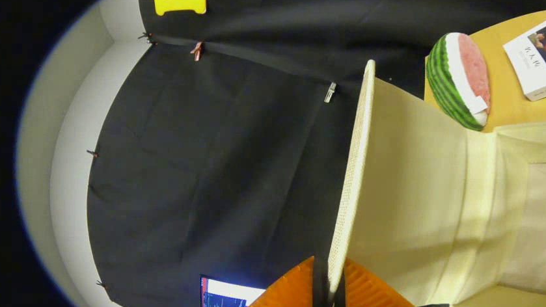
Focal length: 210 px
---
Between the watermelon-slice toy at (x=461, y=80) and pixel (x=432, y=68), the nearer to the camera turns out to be the watermelon-slice toy at (x=461, y=80).
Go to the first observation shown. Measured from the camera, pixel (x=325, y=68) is 90.5 centimetres away.
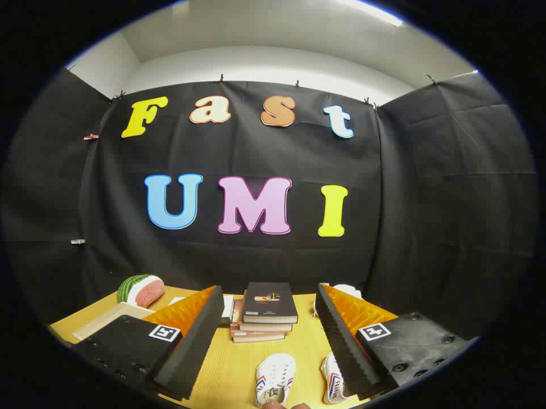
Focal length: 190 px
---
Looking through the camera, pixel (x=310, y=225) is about 98.8 centimetres away.
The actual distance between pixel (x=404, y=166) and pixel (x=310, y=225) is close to 71.6 centimetres.
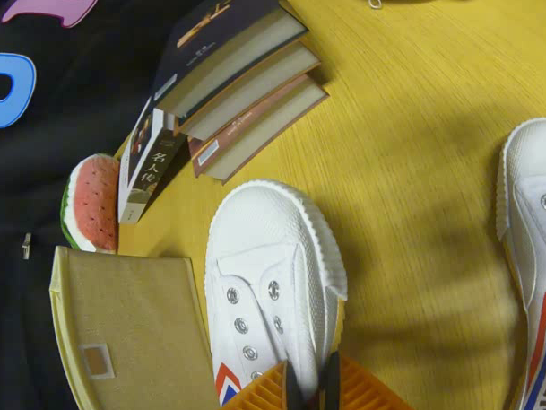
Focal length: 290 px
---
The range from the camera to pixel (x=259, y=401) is 8.7 centimetres.
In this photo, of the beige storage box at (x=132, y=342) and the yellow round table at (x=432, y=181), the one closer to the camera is the yellow round table.
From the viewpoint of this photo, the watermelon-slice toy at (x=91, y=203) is 58.2 centimetres away.
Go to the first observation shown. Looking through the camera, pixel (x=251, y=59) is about 97.1 centimetres away.
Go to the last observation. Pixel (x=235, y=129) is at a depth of 30.8 centimetres.
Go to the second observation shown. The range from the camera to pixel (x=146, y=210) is 87.8 centimetres.
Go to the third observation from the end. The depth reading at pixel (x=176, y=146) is 89.5 centimetres.
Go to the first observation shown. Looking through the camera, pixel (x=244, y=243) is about 84.1 centimetres away.
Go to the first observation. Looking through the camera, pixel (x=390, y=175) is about 16.0 centimetres away.
